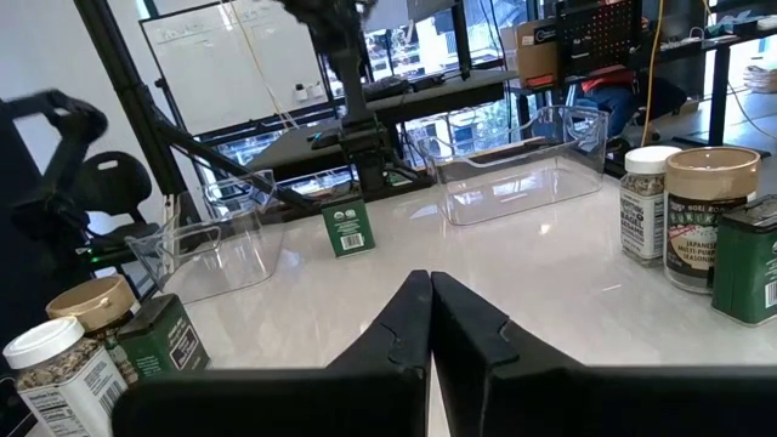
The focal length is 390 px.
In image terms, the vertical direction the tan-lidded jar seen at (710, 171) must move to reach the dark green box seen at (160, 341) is down.
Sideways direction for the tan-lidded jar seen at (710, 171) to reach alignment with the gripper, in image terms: left.
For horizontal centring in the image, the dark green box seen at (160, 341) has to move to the right.
